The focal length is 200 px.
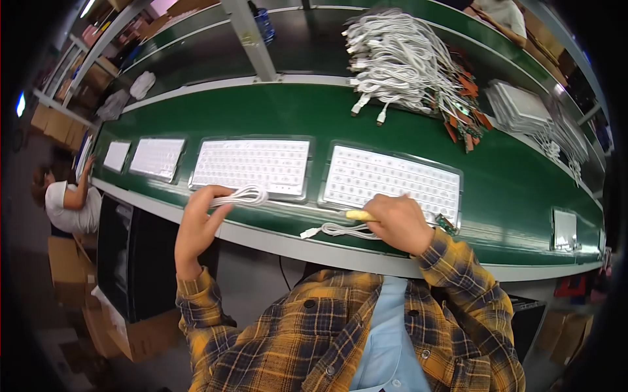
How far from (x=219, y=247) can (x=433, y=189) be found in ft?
4.09

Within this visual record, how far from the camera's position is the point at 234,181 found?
447 mm

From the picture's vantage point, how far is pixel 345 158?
0.43 meters

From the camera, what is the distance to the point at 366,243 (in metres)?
0.40

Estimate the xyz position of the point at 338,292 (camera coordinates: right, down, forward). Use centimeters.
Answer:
(3.8, 13.5, 27.8)

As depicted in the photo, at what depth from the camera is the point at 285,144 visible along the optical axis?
0.45 m

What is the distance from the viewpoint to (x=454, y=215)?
14.55 inches

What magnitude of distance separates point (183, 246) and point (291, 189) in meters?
0.25

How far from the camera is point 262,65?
0.43m

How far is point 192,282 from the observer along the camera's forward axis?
266 millimetres

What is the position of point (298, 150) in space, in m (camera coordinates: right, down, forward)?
(-0.034, -0.115, 0.444)

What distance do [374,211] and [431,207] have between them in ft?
0.59

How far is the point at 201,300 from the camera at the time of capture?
27.4 centimetres

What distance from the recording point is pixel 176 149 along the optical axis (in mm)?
505

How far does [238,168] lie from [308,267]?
337mm

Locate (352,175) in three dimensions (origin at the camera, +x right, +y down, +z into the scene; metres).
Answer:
(0.082, -0.055, 0.417)
